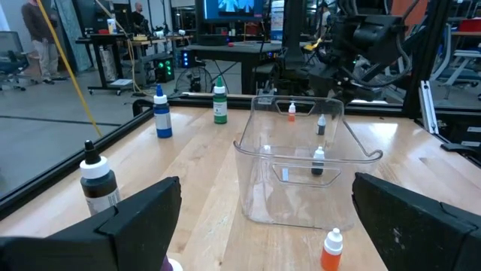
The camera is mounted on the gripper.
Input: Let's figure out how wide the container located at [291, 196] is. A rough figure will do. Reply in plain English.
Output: The estimated width of the container located at [291, 196] is 14 cm.
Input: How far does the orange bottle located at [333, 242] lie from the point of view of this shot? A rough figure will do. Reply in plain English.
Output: The picture puts the orange bottle located at [333, 242] at a depth of 23 cm.
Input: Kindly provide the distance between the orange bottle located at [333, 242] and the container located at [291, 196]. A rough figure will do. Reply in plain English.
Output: The Euclidean distance from the orange bottle located at [333, 242] to the container located at [291, 196] measures 6 cm.
